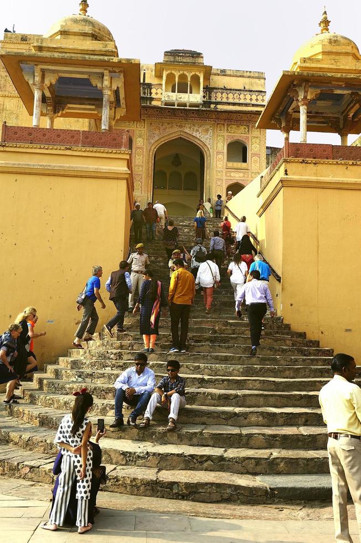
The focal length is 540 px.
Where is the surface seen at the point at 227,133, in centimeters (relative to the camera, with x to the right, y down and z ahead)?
(210, -618, 2439)

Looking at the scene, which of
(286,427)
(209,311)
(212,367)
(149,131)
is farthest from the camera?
(149,131)

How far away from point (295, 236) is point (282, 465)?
20.7 feet

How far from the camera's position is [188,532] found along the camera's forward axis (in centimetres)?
439

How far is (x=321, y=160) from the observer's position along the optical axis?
1170 cm

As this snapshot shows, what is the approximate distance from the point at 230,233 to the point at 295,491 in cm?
1032

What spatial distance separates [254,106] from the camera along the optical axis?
80.5 feet

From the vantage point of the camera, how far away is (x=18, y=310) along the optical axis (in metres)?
11.0

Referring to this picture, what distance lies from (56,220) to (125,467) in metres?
6.74

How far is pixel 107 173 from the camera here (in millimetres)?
11586

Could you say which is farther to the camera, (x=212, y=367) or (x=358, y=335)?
(x=358, y=335)

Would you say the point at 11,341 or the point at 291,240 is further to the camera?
the point at 291,240

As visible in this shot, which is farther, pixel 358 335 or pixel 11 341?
pixel 358 335

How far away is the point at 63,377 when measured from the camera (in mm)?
8312

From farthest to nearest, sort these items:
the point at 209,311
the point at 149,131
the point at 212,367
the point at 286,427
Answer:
the point at 149,131 > the point at 209,311 > the point at 212,367 > the point at 286,427

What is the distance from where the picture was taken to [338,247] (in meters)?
11.3

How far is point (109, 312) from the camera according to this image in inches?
431

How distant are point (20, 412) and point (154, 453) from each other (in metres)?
2.62

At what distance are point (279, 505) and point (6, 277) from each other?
7677mm

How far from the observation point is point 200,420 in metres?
6.62

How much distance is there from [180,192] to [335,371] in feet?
82.1

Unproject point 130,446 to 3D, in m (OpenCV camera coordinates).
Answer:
(-0.55, 1.94, 6.00)

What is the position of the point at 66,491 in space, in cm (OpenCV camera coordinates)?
(-95, 185, 456)
